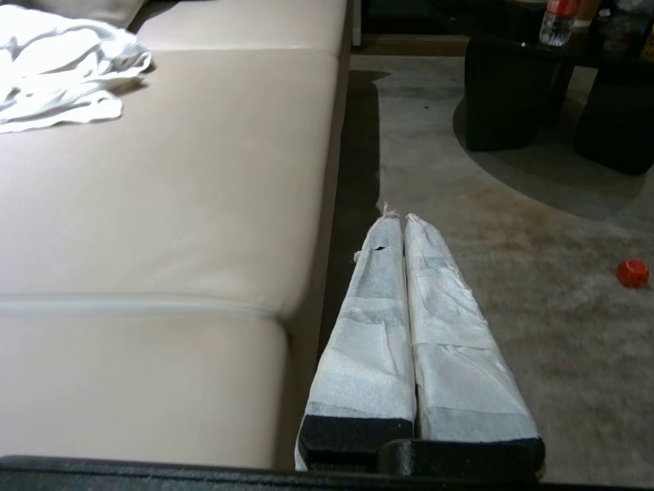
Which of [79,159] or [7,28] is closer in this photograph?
[79,159]

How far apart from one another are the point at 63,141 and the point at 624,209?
1364mm

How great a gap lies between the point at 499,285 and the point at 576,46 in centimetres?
57.4

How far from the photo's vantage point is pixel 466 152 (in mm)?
1484

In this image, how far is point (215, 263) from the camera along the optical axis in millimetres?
478

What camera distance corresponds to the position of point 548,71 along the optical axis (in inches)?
50.51

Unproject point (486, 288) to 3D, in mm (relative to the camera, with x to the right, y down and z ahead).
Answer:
(377, 103, 1016)

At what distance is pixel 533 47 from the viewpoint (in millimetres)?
961

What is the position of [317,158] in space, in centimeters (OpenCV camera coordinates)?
(-1.3, -12.5, 64.4)

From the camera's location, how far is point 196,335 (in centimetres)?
41.0

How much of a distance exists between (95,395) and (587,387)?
840 millimetres

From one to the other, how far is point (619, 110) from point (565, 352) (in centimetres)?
84.8

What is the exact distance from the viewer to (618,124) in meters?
1.302

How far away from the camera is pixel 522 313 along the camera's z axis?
95.7 cm

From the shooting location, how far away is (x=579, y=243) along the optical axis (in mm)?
1118

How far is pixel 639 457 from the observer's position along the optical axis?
712mm

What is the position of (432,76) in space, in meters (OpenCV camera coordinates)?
(0.488, -0.776, 2.003)

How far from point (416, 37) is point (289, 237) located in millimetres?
2268

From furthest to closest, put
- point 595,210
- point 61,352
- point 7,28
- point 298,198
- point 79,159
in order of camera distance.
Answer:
point 595,210, point 7,28, point 79,159, point 298,198, point 61,352

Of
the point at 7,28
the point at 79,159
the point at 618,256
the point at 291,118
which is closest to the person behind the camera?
the point at 79,159

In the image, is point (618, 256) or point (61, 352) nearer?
point (61, 352)

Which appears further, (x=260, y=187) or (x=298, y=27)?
(x=298, y=27)

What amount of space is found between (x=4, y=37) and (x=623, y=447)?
4.325ft
